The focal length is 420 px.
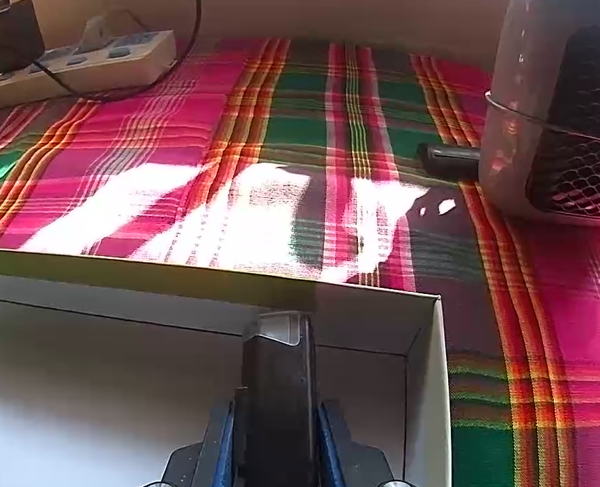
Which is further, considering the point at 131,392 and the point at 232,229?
the point at 232,229

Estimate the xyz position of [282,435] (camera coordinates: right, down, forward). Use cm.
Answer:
(-0.4, 4.8, 9.6)

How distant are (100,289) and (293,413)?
0.083 meters

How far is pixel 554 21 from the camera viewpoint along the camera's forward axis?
131 mm

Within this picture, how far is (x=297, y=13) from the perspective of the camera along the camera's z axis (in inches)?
14.43

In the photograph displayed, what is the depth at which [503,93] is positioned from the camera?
171 millimetres

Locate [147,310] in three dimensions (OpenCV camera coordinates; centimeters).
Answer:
(-5.4, 2.3, 14.1)

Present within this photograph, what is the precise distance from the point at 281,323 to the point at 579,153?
0.159 metres

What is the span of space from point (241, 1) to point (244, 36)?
38mm

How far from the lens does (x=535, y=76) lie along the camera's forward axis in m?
0.149

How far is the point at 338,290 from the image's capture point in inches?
4.80

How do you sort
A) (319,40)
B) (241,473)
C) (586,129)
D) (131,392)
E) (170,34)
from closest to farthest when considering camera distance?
(241,473)
(131,392)
(586,129)
(170,34)
(319,40)

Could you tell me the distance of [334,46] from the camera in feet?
1.211

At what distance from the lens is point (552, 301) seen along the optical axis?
0.168 m

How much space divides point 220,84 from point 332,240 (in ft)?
0.597

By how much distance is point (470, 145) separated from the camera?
257 millimetres

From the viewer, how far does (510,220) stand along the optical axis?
0.205 metres

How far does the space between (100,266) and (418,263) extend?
0.128 m

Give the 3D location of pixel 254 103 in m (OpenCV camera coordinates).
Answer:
(-0.030, -0.097, 0.275)

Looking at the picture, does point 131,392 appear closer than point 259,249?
Yes

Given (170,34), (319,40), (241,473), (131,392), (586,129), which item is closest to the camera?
(241,473)

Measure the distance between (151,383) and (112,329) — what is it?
0.029m
